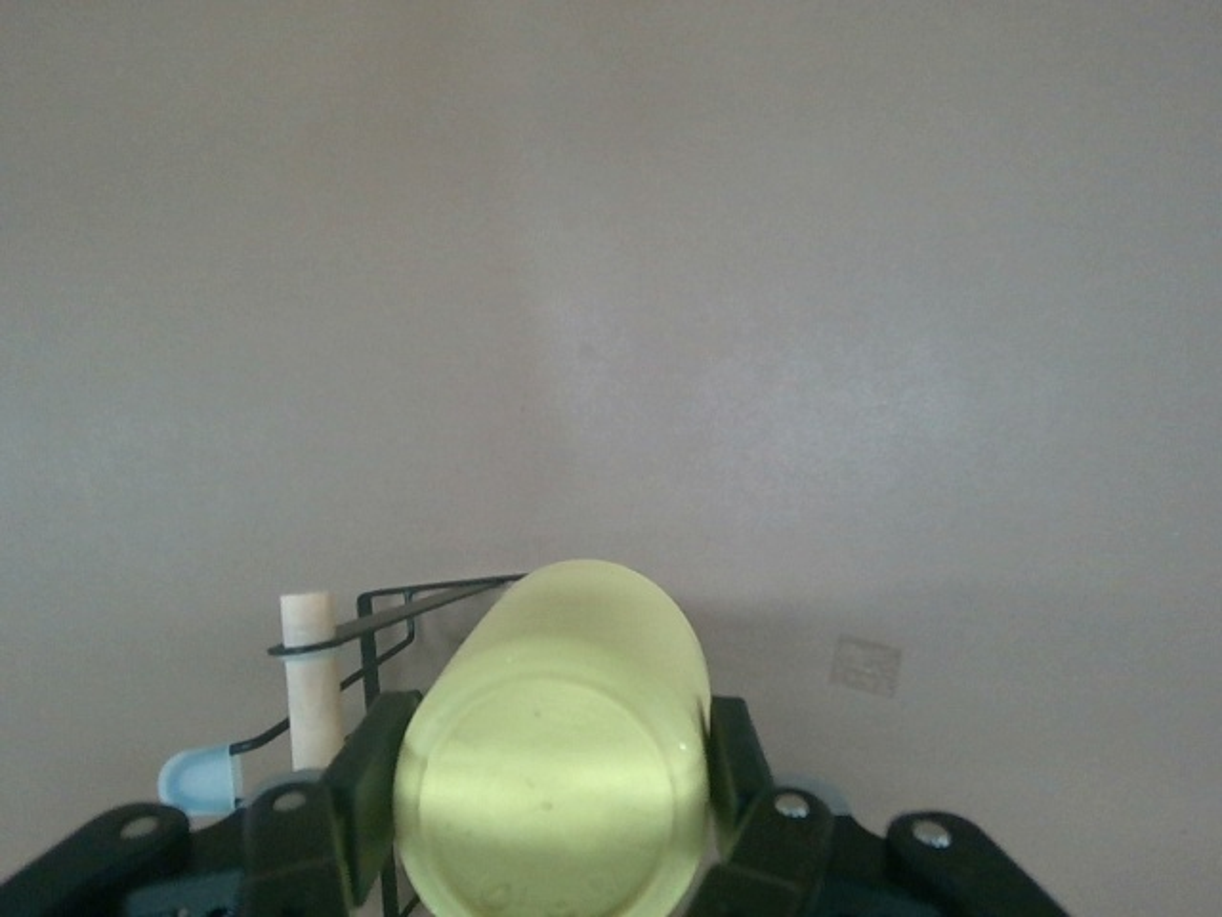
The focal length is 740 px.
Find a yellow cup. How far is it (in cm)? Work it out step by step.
Position in the image: (554, 778)
Edges: (405, 738), (703, 738)
Span in pixels = 703 - 405 = 298 px
True span ≈ 5.4 cm
Depth = focal length · true span / span in pixels = 740 · 5.4 / 298 = 13.4 cm
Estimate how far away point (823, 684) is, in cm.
34.6
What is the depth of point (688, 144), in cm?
37.1
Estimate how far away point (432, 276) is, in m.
0.385
